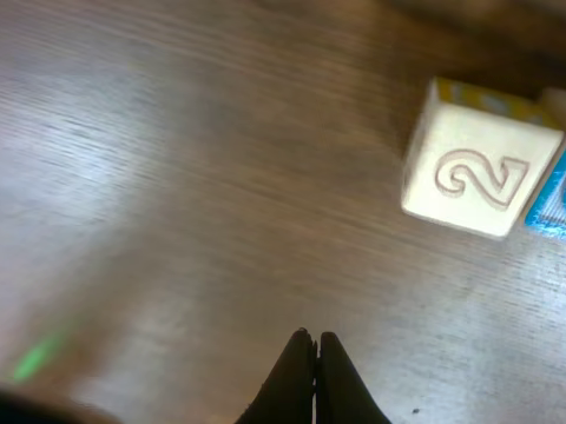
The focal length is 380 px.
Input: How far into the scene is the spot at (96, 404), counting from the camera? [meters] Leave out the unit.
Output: 0.292
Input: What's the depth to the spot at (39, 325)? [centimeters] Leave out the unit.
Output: 25.7
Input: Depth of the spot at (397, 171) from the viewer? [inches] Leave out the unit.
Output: 5.2
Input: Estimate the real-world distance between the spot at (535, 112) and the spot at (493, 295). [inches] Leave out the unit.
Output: 3.1
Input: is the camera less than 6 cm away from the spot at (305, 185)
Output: No.
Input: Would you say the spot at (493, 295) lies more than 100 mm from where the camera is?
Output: Yes.
